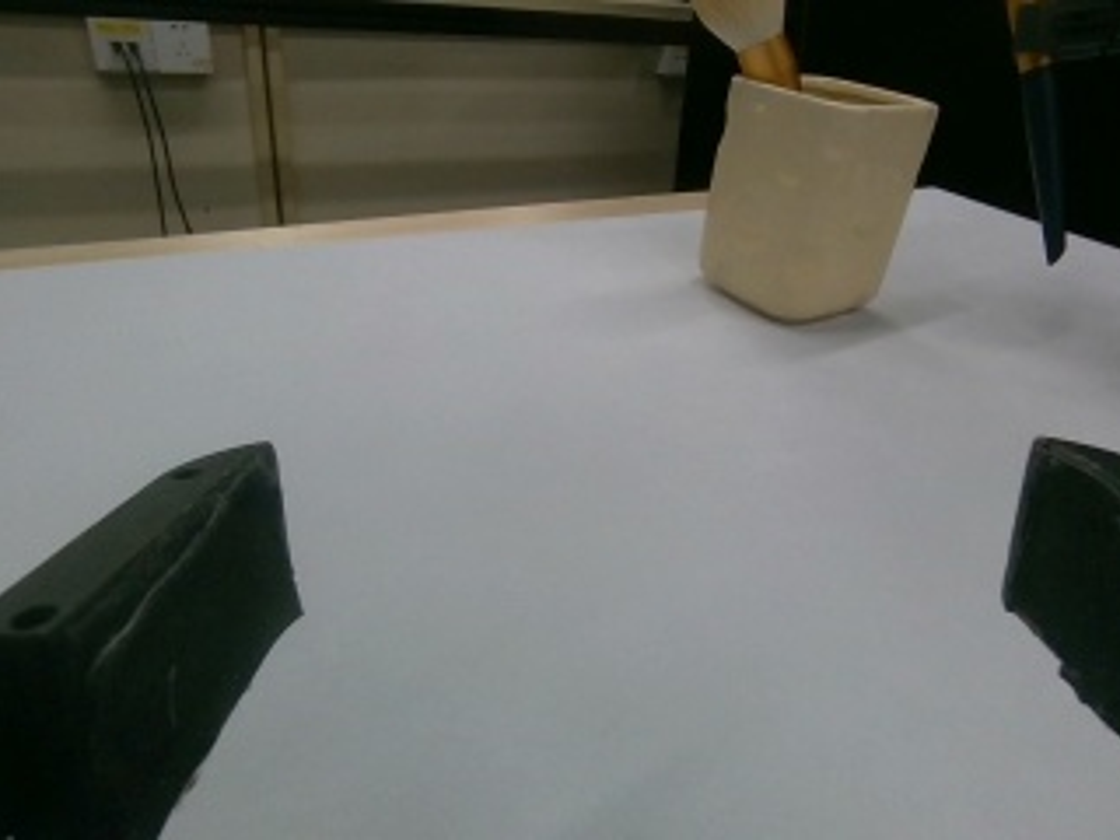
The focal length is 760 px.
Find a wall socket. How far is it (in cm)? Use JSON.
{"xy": [169, 43], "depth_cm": 122.7}
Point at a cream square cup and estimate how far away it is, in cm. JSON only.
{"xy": [820, 155], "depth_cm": 34.6}
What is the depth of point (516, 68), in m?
1.587
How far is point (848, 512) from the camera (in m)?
0.266
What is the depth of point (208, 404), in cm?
28.2
